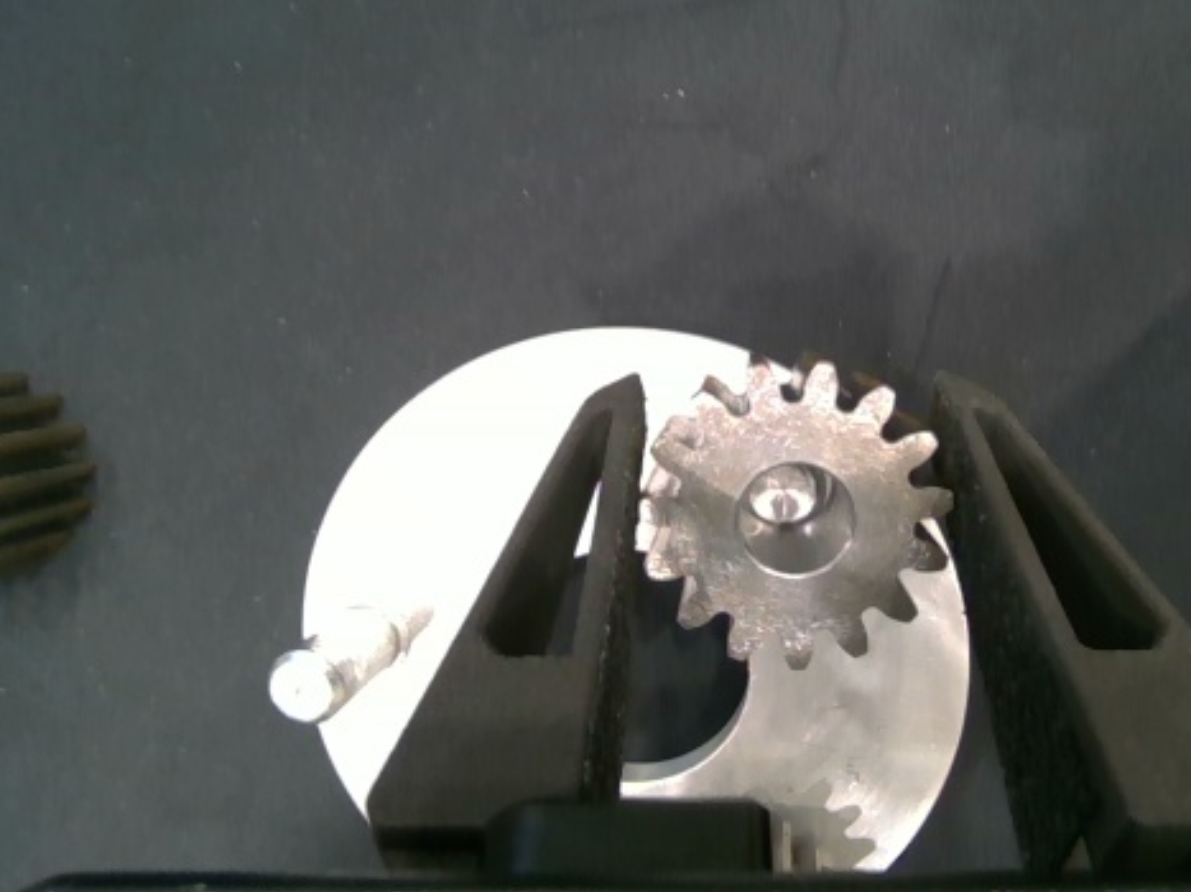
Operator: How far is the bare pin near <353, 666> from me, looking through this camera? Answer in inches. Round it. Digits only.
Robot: 6
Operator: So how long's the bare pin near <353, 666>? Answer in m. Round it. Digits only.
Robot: 0.03
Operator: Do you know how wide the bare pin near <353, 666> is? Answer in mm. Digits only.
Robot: 14
